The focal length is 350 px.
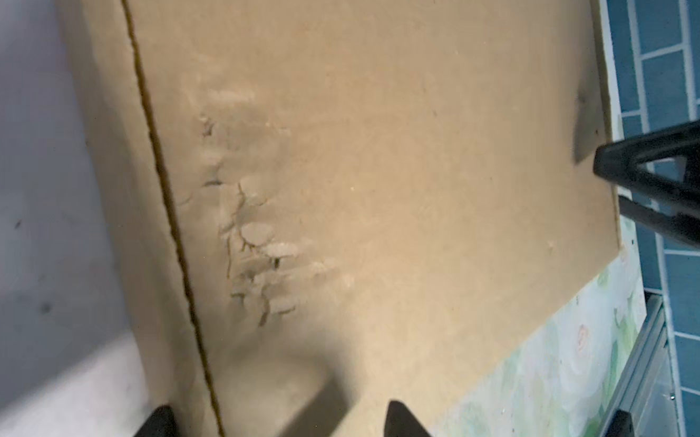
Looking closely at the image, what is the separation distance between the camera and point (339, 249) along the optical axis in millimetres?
106

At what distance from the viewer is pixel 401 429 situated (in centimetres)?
8.5

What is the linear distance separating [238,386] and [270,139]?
5.9cm

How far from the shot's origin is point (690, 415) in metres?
0.68

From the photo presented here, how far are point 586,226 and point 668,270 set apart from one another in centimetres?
48.2

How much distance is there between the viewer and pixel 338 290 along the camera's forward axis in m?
0.11

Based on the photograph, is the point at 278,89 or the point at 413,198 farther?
the point at 413,198

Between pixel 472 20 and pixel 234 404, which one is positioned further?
pixel 472 20

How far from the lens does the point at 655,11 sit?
0.51m

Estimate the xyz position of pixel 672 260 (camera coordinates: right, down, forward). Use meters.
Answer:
(0.438, 0.054, 0.601)

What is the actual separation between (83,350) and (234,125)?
0.283ft

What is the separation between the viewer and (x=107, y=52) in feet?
0.22

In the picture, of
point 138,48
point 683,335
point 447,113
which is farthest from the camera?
point 683,335

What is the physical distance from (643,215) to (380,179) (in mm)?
229

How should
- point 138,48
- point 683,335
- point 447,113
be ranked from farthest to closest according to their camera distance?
point 683,335
point 447,113
point 138,48

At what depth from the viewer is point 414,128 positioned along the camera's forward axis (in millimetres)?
132

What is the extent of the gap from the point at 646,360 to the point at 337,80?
25.45 inches

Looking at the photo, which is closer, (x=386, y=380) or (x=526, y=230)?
(x=386, y=380)

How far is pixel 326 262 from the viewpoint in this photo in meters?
0.10

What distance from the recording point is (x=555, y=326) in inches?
14.39

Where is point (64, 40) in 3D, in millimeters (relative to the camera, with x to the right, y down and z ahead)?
(-89, -53, 95)

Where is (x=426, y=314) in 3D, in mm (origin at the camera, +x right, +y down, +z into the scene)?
(25, 31, 132)
